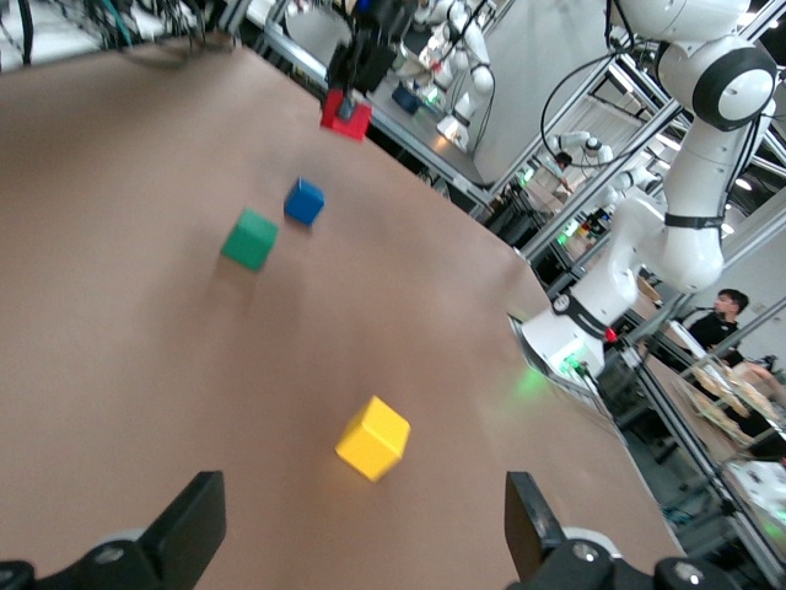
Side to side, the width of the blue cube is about 5.8 cm.
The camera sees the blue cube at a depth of 77.3 cm.
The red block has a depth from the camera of 73.2 cm.
